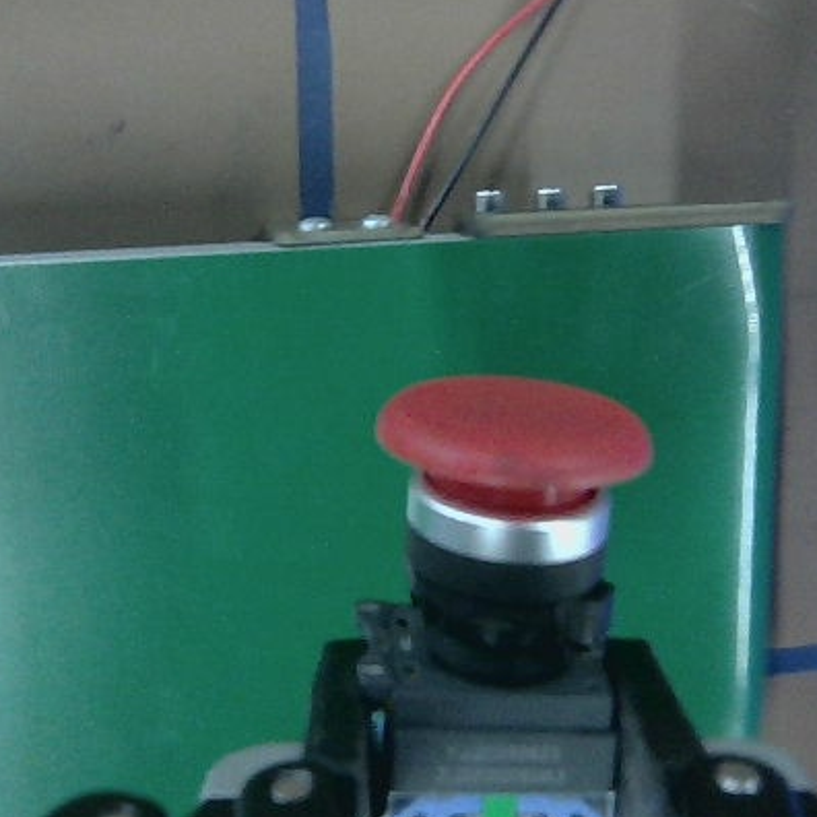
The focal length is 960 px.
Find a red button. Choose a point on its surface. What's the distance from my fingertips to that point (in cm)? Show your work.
Where the fingertips would meet: at (485, 696), depth ≈ 16.0 cm
Red button: at (518, 448), depth ≈ 13.7 cm
Forward = object depth − fingertip depth = 13.7 − 16.0 = -2.3 cm
Right of the fingertips ≈ 0.3 cm
Down from the fingertips ≈ -4.4 cm
Distance = √(forward² + right² + down²) = √((-2.3)² + 0.3² + (-4.4)²) = 5.0 cm
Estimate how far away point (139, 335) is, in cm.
21.5
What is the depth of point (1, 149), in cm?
26.9
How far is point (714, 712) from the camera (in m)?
0.253
